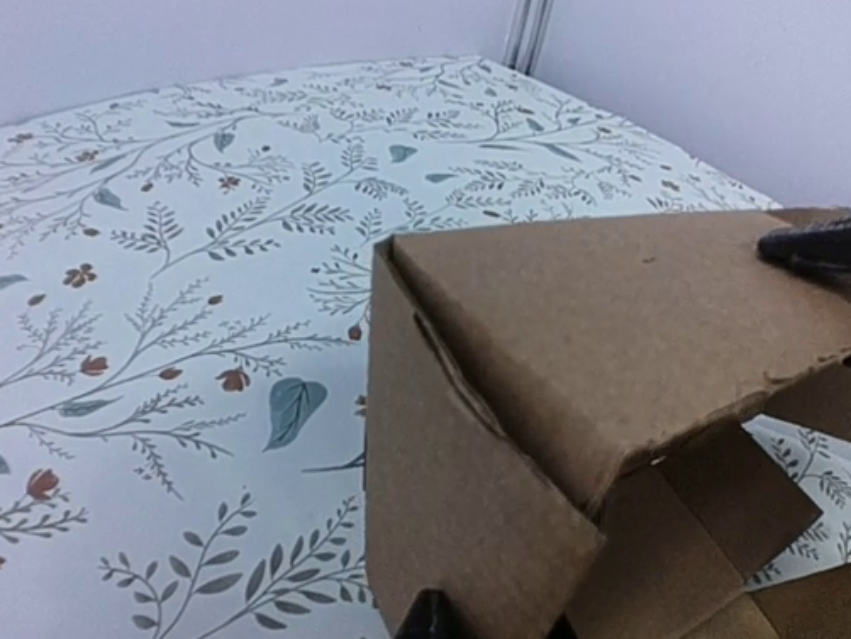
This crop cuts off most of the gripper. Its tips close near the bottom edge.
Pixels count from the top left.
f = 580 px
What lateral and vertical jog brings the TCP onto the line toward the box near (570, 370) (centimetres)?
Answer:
right: 0.9, up: 5.5
